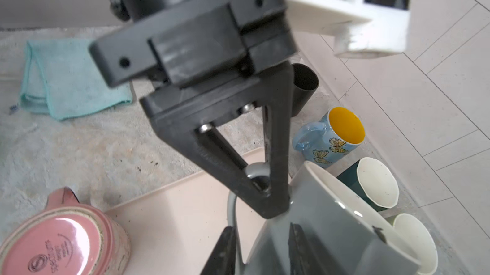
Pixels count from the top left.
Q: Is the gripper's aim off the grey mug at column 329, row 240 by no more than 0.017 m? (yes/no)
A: no
